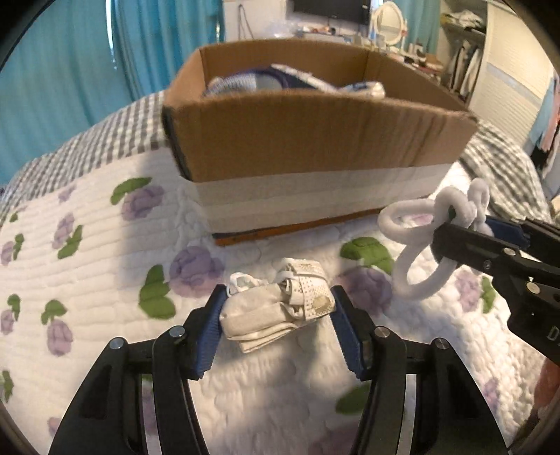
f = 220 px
What is the distance between the point at (393, 76) and the point at (315, 87), measured point to point (m)?
=> 0.135 meters.
How far from the point at (131, 132) is the point at (235, 212) (m)?
=> 0.263 meters.
At what distance from the camera does the point at (291, 291) appear (m)?
=> 0.094 meters.
Is it the point at (315, 87) or the point at (393, 76) that's farther from the camera?
=> The point at (393, 76).
Depth of the point at (131, 132) from the viewer (m)?
=> 0.236 meters.
Which one's nearer, the point at (190, 354) or the point at (190, 291)?
=> The point at (190, 354).
